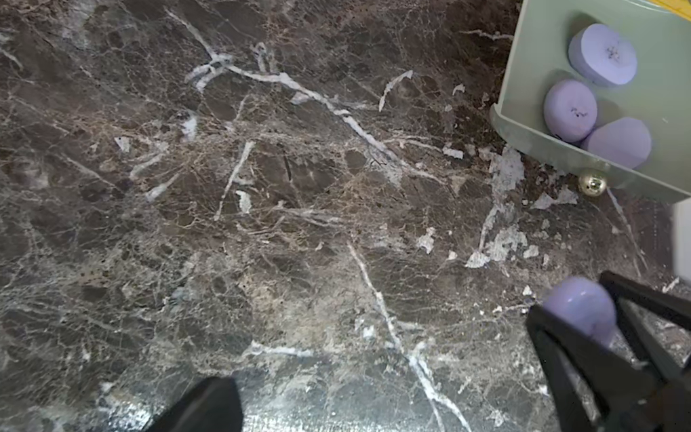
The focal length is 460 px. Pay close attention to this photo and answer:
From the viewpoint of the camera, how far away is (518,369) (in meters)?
0.370

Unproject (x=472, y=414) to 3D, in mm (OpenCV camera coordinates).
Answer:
(101, 143, 365)

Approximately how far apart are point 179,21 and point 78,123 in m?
0.087

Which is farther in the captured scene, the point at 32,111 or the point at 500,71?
the point at 500,71

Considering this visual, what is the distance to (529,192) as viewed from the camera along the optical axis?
14.53 inches

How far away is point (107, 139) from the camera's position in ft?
1.097

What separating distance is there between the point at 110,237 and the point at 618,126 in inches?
14.74

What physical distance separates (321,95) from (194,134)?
88 mm

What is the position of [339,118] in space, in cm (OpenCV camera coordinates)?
(-0.3, -7.0, 35.0)

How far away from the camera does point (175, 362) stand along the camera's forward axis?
1.118 ft

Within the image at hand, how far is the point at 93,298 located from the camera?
33.5 cm

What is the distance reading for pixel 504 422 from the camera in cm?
36.9

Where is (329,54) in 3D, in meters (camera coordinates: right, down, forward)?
(-0.011, -0.116, 0.349)

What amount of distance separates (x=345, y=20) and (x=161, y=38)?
12.6 cm

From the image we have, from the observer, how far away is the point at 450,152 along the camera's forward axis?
36.1 centimetres

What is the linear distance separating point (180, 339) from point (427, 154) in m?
0.204

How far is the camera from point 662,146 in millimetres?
343

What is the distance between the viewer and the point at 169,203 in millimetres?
339

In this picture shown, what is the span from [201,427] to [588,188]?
35.9 cm

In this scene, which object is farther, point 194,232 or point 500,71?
point 500,71
